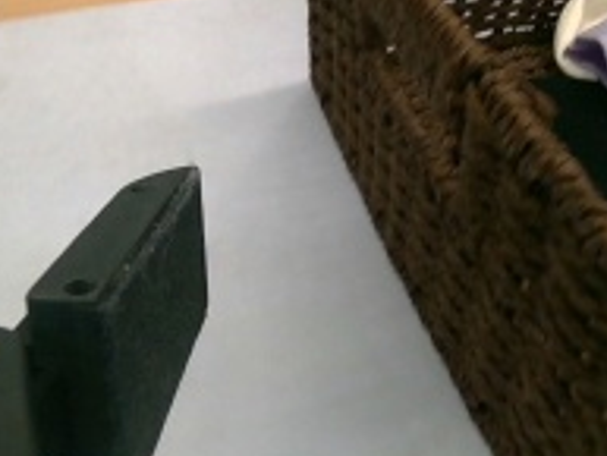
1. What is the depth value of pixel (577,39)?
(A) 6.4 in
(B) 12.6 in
B
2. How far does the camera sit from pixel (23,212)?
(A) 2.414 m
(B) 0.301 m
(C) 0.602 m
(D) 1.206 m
B
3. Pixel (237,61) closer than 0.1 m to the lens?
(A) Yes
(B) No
B
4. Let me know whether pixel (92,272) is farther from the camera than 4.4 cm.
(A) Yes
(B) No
A
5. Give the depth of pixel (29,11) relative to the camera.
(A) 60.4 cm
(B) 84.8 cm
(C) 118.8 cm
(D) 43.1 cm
D
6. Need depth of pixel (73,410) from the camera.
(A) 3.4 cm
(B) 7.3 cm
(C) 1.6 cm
B
